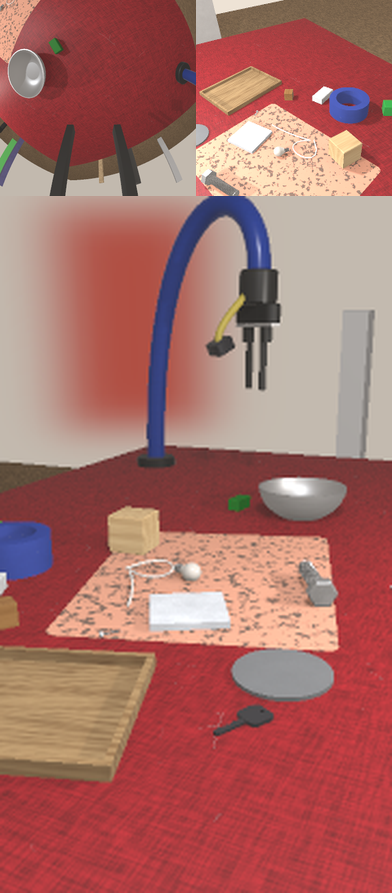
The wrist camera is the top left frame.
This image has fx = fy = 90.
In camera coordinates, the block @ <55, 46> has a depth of 200 mm.
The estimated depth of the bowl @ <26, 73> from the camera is 241 mm.
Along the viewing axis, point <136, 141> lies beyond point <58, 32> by 224 mm.
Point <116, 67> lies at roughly 256 mm from the camera.
